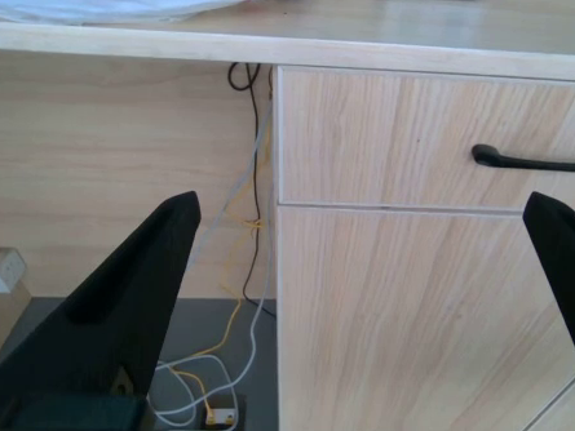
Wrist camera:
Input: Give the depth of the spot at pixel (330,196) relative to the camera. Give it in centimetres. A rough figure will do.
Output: around 38 cm
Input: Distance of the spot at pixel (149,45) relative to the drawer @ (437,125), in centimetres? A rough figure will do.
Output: around 21 cm
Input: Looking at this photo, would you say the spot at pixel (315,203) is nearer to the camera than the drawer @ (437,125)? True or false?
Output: false
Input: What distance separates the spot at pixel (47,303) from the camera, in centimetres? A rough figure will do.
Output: around 130 cm
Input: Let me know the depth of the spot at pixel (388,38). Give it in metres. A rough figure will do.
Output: around 0.30 m
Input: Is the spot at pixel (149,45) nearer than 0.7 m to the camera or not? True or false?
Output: true
